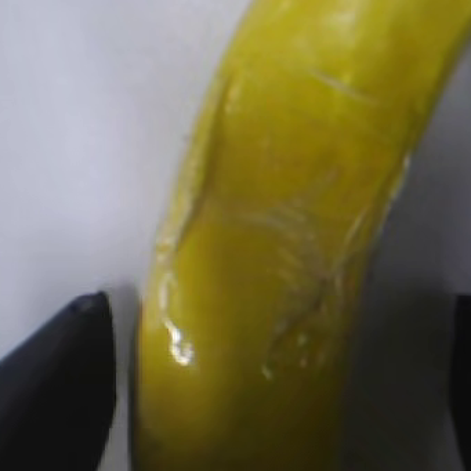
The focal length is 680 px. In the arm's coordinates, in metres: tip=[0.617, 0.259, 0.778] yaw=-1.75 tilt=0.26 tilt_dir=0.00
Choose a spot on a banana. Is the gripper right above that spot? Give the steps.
Banana: pixel (308, 213)
Going straight down, the gripper lands at: (282, 348)
Offset right in the picture ~ 0.004 m
Offset up in the picture ~ 0.028 m
Picture right, in the arm's axes = (cos(yaw), sin(yaw)) = (cos(-1.75), sin(-1.75)) = (-0.178, -0.984)
Picture up, in the arm's axes = (-sin(yaw), cos(yaw)) = (0.984, -0.178)
Move = offset right * picture right + offset up * picture up = 0.004 * (-0.178, -0.984) + 0.028 * (0.984, -0.178) = (0.027, -0.009) m
Target = tip + move = (0.617, 0.259) + (0.027, -0.009) = (0.644, 0.250) m
Distance to move = sqrt(0.027**2 + (-0.009)**2) = 0.028 m
Lined up (within 0.02 m)? 0.028 >= 0.02, so no
